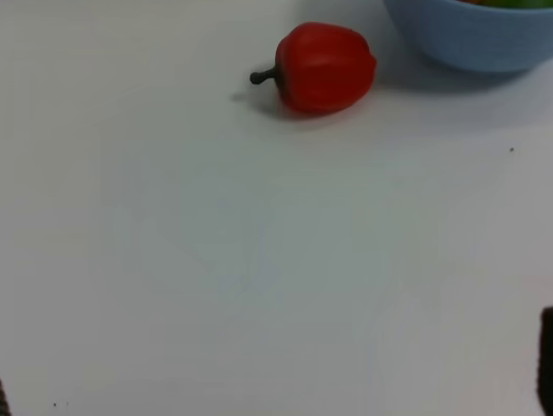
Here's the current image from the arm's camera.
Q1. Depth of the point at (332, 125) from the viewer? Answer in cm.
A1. 50.2 cm.

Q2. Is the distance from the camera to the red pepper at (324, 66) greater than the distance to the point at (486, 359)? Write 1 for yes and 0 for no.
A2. 1

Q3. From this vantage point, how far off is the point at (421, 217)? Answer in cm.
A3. 44.4 cm.

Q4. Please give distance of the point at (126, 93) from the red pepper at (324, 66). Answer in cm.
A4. 16.8 cm.

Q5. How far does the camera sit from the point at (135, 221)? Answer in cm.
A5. 44.5 cm.

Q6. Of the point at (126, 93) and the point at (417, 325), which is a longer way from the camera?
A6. The point at (126, 93).

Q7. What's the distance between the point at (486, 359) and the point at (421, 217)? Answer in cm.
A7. 10.8 cm.

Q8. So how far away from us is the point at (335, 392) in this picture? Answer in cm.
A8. 36.7 cm.

